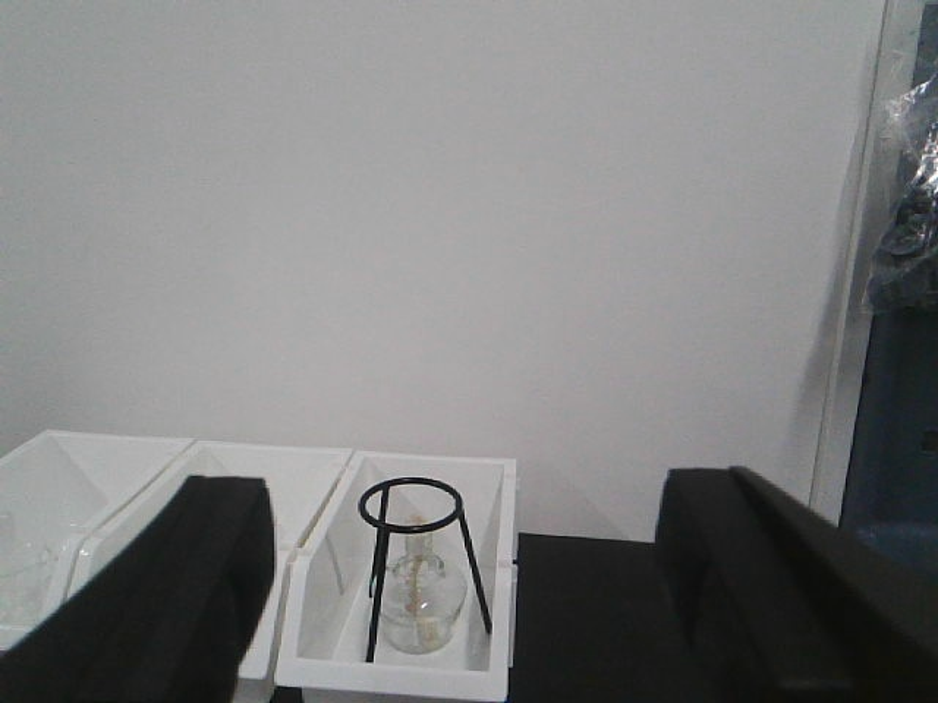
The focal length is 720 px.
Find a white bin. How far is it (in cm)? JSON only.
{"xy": [324, 643], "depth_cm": 54.8}
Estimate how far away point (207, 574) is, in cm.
8.6
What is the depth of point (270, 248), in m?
0.715
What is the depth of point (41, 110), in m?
0.703
